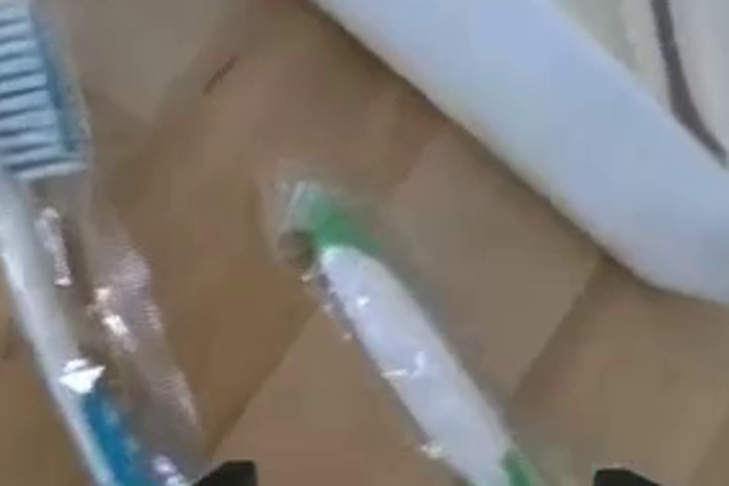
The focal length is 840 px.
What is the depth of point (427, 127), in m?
0.157
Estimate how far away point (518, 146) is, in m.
0.152
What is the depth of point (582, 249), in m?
0.169
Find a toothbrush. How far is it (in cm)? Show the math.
Location: (376, 306)
Opposite edges: (430, 441), (487, 401)
Size in pixels = sqrt((487 - 430)^2 + (441 - 401)^2) = 70 px
True size ≈ 1.4 cm
Distance from the camera = focal length * true size / size in pixels = 840 * 1.4 / 70 = 16.8 cm
